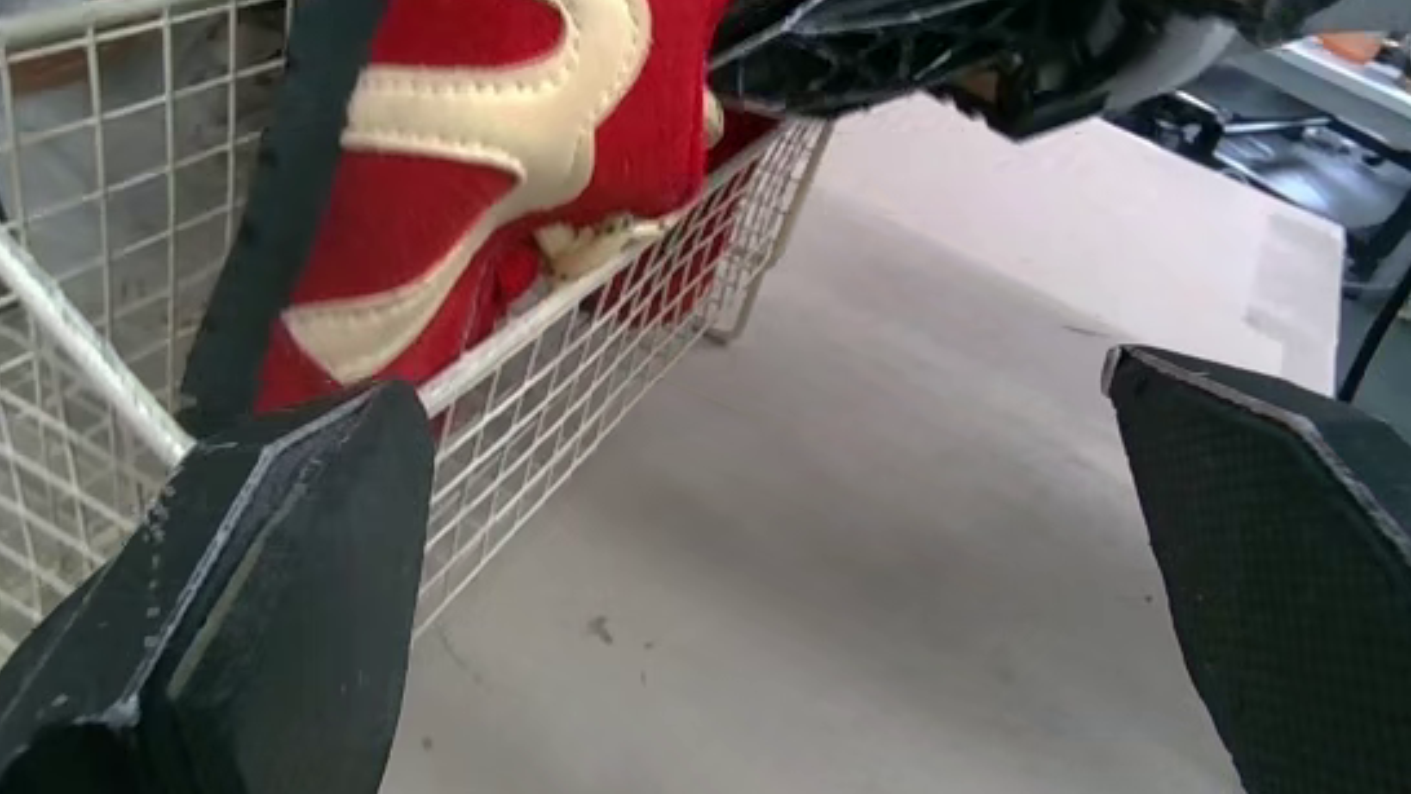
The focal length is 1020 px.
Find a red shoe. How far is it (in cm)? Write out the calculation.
Position in the image: (515, 107)
Edge pixels: (297, 25), (704, 176)
Size in the image = √((704 − 297)² + (176 − 25)²) = 434 px
True size ≈ 6.3 cm
Depth = focal length × true size / size in the image = 1020 × 6.3 / 434 = 14.8 cm
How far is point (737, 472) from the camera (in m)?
0.29
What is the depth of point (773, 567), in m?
0.26
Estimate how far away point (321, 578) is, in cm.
6.9
